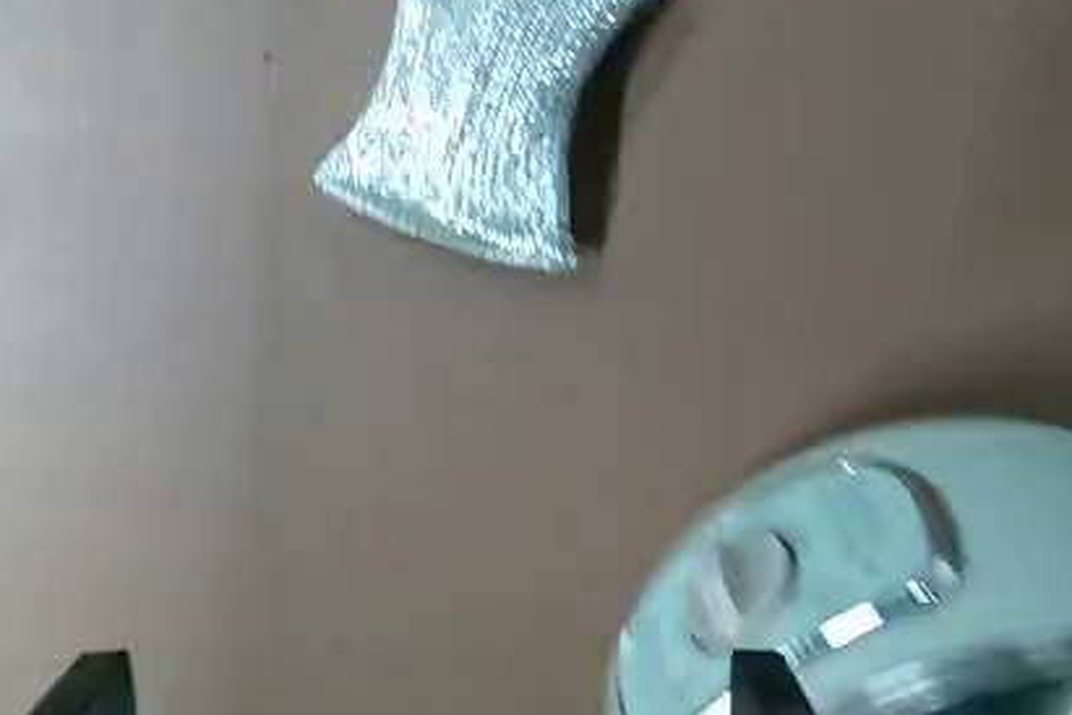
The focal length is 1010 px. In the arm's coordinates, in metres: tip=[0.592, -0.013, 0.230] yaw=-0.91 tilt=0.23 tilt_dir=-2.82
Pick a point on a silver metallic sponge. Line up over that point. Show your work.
Silver metallic sponge: at (494, 69)
Going straight down, the gripper lands at: (518, 270)
Error right in the picture ~ -0.007 m
Error up in the picture ~ 0.068 m
Picture right, in the arm's axes = (cos(yaw), sin(yaw)) = (cos(-0.91), sin(-0.91)) = (0.614, -0.790)
Picture up, in the arm's axes = (-sin(yaw), cos(yaw)) = (0.790, 0.614)
Move = error right * picture right + error up * picture up = -0.007 * (0.614, -0.790) + 0.068 * (0.790, 0.614) = (0.049, 0.047) m
New position = tip + move = (0.592, -0.013) + (0.049, 0.047) = (0.641, 0.034) m
Distance to move = sqrt(0.049**2 + 0.047**2) = 0.068 m
Already lined up (within 0.02 m)? 0.068 >= 0.02, so no
